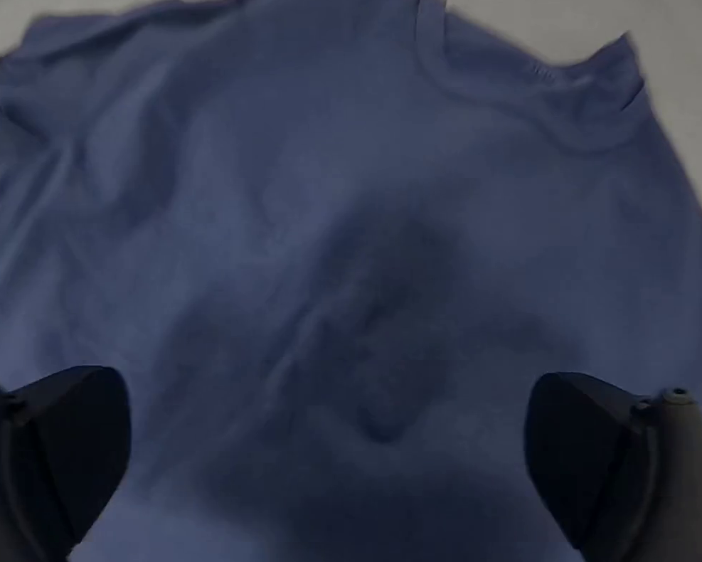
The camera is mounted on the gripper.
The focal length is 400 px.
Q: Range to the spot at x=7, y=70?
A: 180 mm.
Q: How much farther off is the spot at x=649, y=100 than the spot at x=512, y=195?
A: 33 mm.
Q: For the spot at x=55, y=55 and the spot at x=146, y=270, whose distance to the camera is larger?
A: The spot at x=55, y=55.
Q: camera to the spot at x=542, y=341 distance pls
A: 147 mm.
